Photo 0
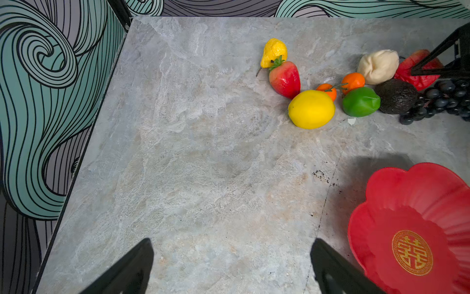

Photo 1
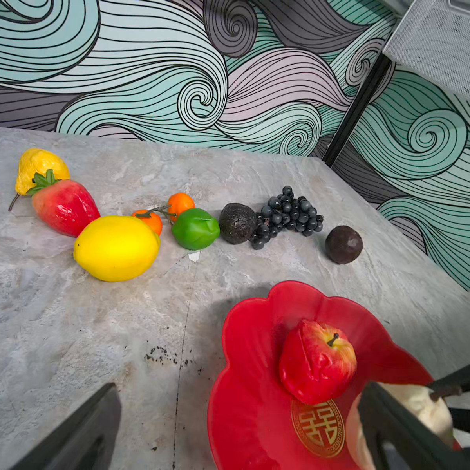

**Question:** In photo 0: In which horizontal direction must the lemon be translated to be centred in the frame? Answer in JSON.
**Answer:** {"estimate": "left"}

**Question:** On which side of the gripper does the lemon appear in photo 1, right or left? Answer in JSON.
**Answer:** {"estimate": "left"}

